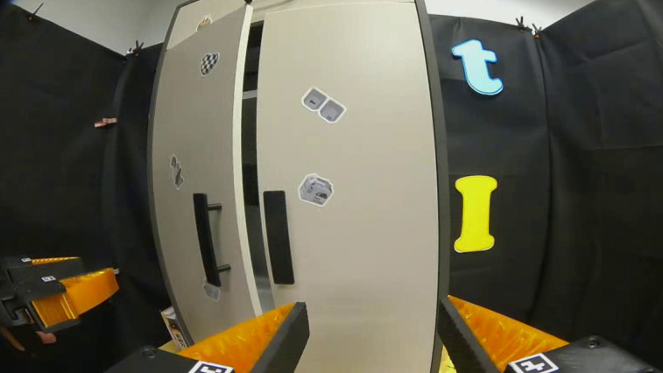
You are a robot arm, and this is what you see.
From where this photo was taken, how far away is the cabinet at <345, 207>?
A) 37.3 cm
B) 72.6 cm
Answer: A) 37.3 cm
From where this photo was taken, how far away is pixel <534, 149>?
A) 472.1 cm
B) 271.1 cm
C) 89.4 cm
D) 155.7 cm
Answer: C) 89.4 cm
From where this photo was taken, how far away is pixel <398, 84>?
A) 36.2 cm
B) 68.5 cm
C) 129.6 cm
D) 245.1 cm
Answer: A) 36.2 cm
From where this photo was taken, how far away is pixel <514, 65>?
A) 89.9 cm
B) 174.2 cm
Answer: A) 89.9 cm
